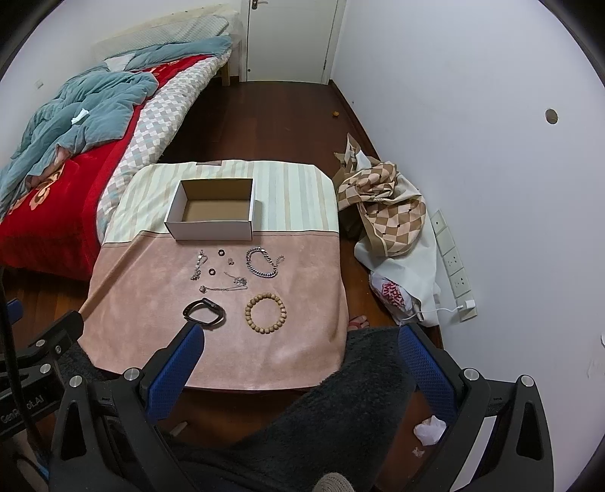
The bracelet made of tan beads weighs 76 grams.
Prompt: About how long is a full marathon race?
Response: A full marathon is about 42.2 kilometres long.

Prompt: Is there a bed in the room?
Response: Yes, there is a bed on the left side of the room.

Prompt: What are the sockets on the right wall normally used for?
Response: They are used to plug in electrical devices and supply them with power.

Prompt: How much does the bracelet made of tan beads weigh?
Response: 76 grams

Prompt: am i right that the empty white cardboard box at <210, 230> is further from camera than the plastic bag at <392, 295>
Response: No

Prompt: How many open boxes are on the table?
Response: One box

